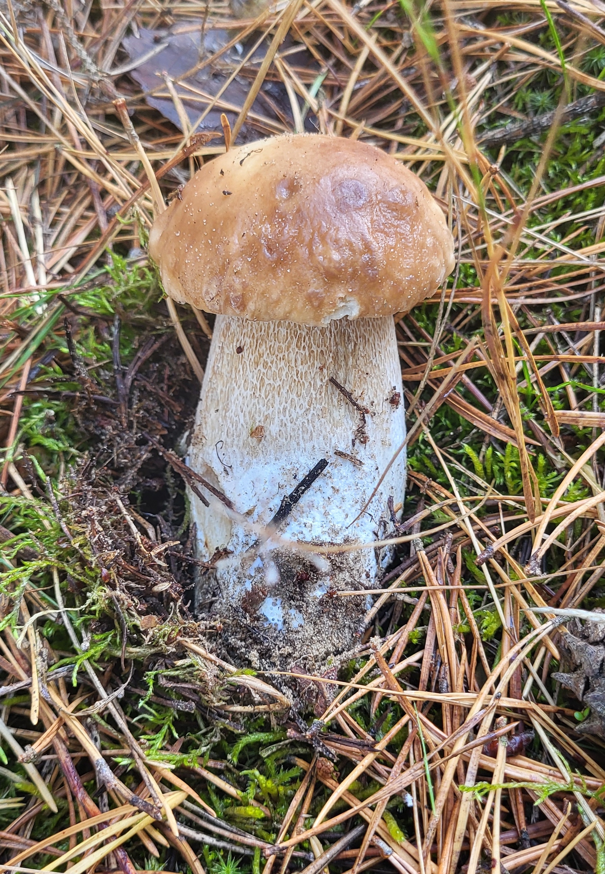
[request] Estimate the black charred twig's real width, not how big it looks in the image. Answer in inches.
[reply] about 0.1 inches
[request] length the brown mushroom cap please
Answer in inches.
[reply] about 2.4 inches
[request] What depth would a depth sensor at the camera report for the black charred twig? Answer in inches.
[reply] about 5.6 inches
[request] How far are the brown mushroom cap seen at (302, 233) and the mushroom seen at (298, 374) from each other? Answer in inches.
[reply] about 1.4 inches
